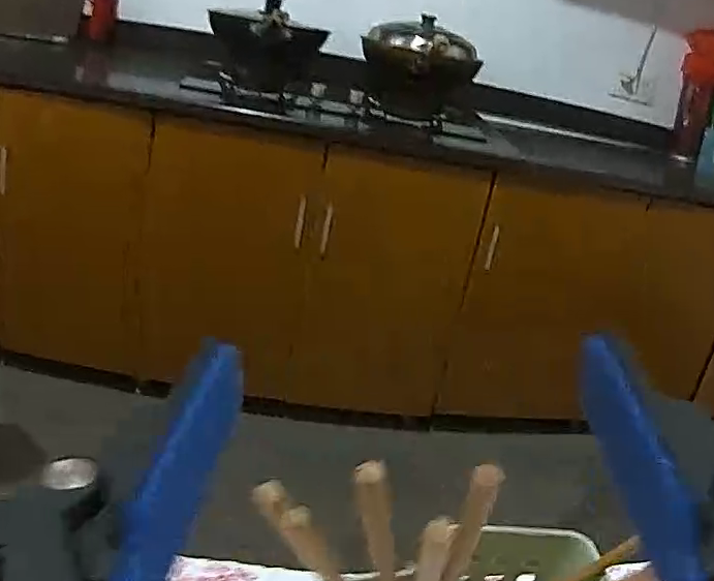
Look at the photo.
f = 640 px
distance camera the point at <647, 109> Approximately 193.1 centimeters
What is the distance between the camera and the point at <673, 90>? Approximately 190.9 centimeters
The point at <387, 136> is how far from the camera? Approximately 135.7 centimeters
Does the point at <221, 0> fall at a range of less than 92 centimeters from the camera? No
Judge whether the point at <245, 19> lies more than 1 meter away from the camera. Yes
